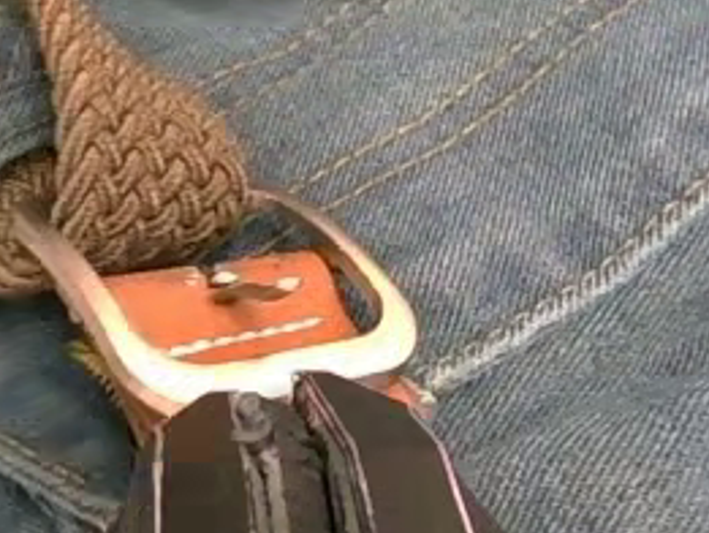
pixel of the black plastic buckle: Not in frame.
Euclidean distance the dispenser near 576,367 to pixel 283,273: No dispenser in view.
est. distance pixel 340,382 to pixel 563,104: 72 mm.
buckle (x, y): 259,292
